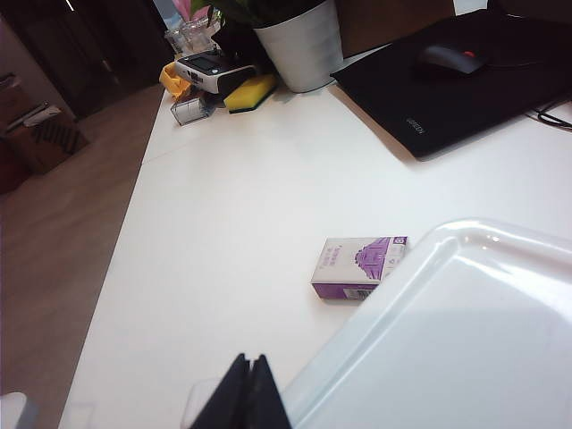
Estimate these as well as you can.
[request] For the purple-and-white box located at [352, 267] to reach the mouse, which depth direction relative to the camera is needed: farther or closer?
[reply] Farther.
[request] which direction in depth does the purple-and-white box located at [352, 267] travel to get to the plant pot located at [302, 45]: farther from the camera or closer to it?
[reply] Farther.
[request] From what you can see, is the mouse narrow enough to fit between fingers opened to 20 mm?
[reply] Nope.
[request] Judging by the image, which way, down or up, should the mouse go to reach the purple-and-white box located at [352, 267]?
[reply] Down.
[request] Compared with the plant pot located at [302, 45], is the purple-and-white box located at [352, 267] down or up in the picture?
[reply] Down.
